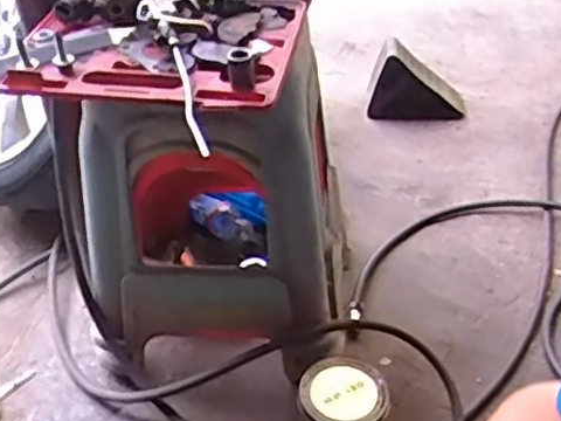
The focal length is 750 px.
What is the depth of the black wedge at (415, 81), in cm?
173.4
